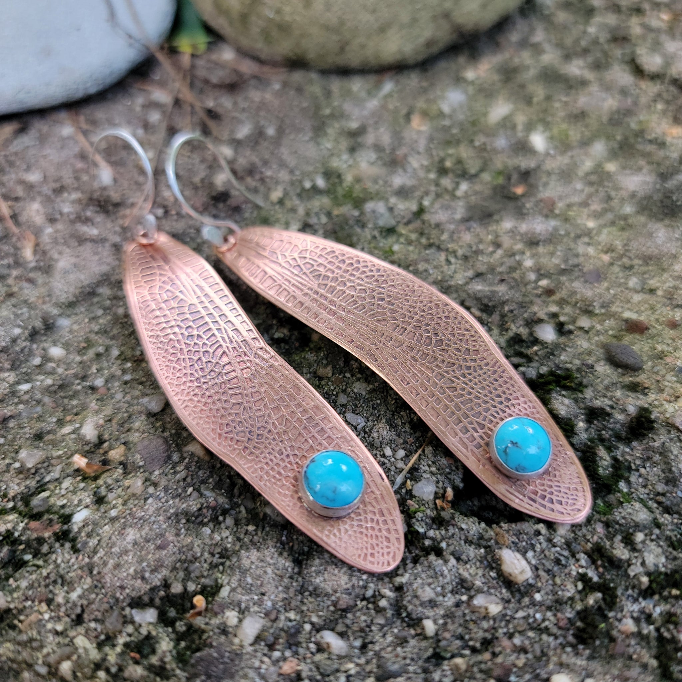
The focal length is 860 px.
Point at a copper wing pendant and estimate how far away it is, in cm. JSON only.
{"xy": [416, 355], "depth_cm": 10.1}
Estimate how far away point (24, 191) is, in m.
0.12
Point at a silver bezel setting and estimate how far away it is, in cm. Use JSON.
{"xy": [322, 507], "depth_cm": 9.1}
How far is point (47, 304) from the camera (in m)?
0.11
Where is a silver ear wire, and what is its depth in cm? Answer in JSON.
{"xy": [149, 188], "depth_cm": 12.0}
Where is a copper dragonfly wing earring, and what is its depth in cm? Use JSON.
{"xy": [254, 399], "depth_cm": 9.9}
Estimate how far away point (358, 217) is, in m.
0.12
